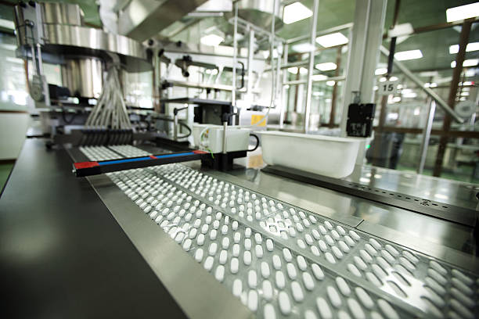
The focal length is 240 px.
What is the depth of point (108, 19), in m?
1.28
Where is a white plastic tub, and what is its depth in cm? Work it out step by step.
Position in the image: (311, 152)
Endpoints: (261, 145), (355, 159)
Span in the image = √((355 - 261)² + (159 - 145)²) = 95 px
Physical span ≈ 26.5 cm
Depth = focal length · physical span / span in the image = 240 · 26.5 / 95 = 66.9 cm
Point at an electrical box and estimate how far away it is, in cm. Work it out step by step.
Position in the image: (360, 120)
Endpoints: (355, 136), (365, 104)
Span in the image = √((365 - 355)² + (136 - 104)²) = 34 px
Physical span ≈ 12.3 cm
Depth = focal length · physical span / span in the image = 240 · 12.3 / 34 = 86.8 cm
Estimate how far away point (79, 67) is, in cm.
107.1
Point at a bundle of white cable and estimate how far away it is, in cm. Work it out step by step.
Position in the image: (109, 105)
Endpoints: (107, 127), (115, 66)
Span in the image = √((115 - 107)² + (127 - 66)²) = 62 px
Physical span ≈ 28.0 cm
Depth = focal length · physical span / span in the image = 240 · 28.0 / 62 = 108.4 cm
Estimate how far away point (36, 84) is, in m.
0.95
